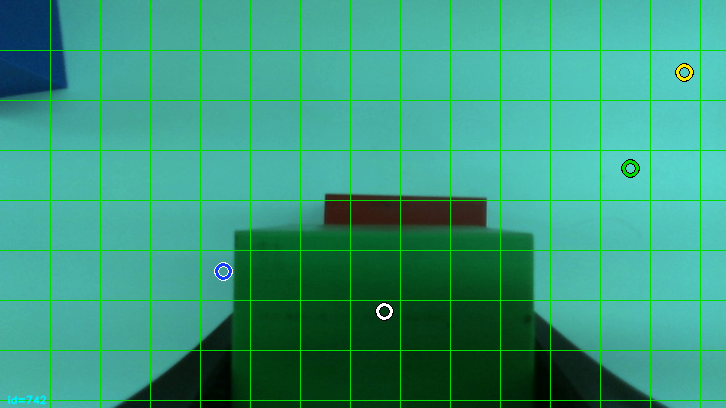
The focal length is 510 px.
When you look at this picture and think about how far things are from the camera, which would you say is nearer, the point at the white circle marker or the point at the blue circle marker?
the point at the white circle marker

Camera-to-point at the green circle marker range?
7.7 inches

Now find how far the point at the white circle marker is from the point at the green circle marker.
6.0 inches

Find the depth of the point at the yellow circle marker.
7.8 inches

